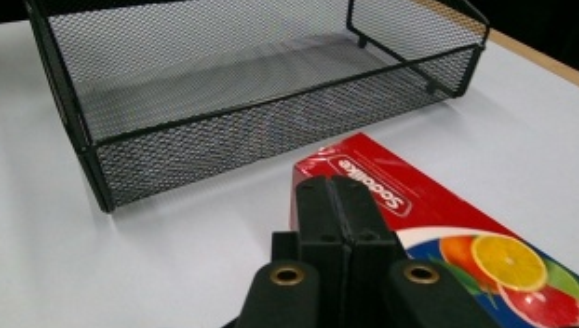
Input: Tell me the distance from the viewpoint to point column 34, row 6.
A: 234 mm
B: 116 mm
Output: A: 234 mm
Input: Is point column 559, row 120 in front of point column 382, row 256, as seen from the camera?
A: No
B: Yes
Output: A: No
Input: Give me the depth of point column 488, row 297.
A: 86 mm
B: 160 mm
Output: B: 160 mm
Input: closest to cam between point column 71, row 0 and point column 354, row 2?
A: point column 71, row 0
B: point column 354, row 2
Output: A: point column 71, row 0
